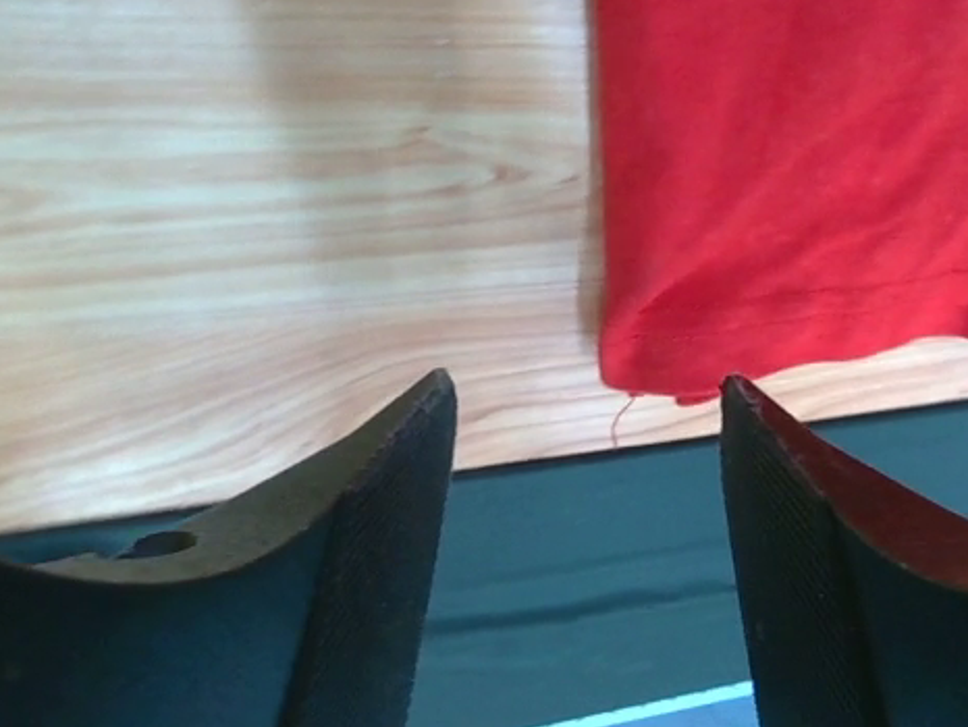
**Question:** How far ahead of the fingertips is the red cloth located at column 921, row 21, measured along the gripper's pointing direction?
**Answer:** Approximately 0.063 meters.

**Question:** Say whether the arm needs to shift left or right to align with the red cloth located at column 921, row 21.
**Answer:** Confirmed: right.

